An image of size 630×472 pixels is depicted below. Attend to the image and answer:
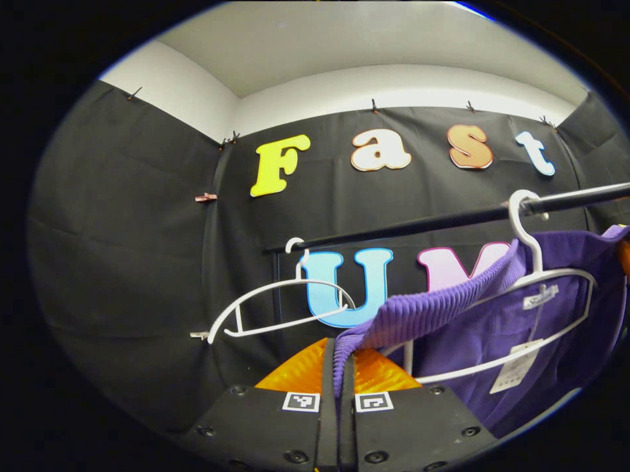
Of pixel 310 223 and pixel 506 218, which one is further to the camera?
pixel 310 223

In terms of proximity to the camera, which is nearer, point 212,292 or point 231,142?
point 212,292

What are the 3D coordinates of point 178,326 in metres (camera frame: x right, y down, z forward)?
(-0.636, 0.457, 0.722)

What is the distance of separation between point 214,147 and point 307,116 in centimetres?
56.4

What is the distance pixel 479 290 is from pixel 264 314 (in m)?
0.849

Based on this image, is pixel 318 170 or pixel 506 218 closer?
pixel 506 218

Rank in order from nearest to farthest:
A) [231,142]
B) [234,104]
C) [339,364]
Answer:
[339,364], [231,142], [234,104]

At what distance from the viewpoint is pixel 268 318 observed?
799 millimetres

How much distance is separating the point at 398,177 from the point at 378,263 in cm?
36.3

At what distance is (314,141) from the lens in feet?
2.796

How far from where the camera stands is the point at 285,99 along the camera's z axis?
3.973 feet

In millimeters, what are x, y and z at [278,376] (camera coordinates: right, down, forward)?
(-21, 79, 82)

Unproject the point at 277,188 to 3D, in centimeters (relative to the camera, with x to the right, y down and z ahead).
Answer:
(-16.1, -22.8, 86.3)

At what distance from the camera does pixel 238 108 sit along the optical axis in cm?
144.8

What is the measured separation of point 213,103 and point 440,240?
1890mm

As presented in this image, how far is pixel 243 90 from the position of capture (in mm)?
1394

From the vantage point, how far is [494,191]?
1.735ft

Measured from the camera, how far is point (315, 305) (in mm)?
715

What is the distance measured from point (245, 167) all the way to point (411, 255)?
873 mm

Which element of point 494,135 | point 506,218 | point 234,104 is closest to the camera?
point 506,218

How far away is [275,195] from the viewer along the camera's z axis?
0.865 m

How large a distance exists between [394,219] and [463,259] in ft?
0.932

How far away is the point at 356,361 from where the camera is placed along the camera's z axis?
0.326 ft
